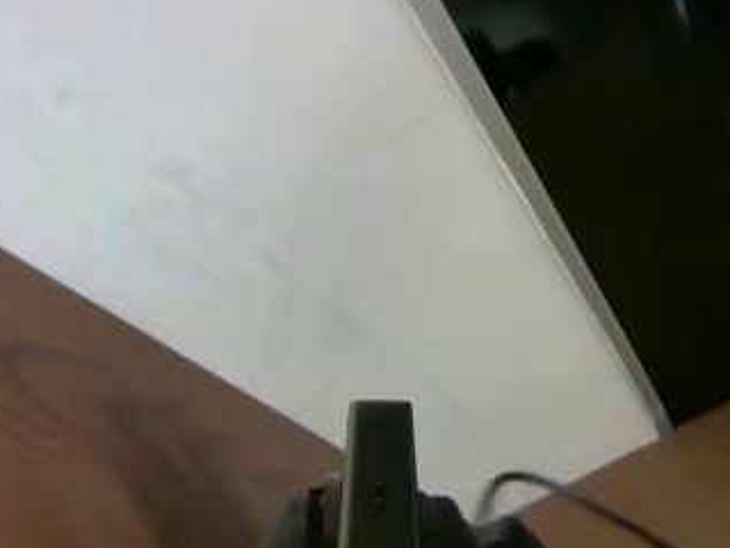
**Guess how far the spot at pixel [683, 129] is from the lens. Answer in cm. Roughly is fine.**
86

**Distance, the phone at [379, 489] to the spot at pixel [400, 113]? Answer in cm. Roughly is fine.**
53

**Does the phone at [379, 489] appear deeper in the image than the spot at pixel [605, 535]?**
Nope.

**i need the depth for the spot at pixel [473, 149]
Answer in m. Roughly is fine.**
0.64

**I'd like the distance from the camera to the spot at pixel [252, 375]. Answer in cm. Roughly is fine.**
80

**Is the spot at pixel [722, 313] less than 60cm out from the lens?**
Nope.

